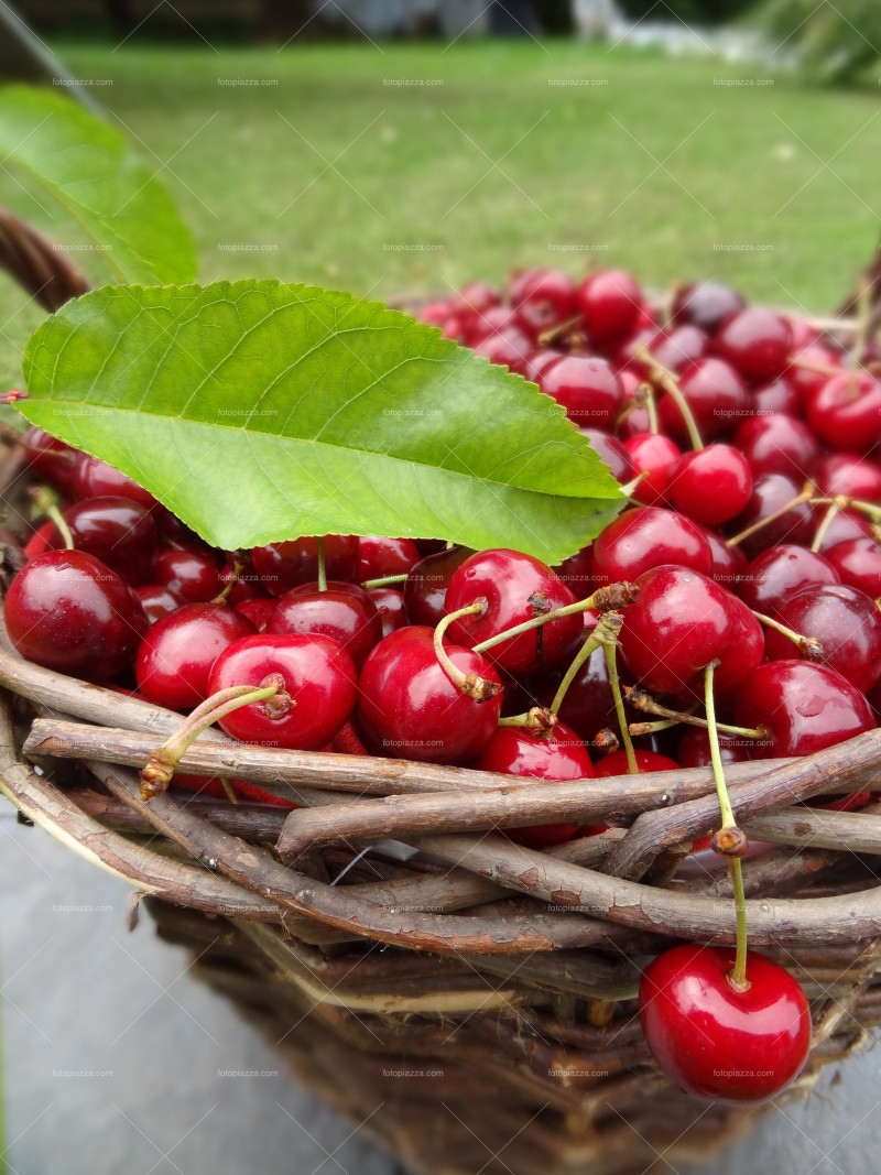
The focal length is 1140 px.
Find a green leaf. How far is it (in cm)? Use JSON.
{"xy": [312, 417], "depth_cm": 18.9}
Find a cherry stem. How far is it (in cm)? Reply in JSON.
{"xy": [732, 827], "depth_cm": 14.4}
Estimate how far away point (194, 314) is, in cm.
18.6
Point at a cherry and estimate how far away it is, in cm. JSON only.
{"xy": [724, 1023], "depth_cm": 15.6}
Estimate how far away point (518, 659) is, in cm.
18.5
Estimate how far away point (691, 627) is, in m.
0.17
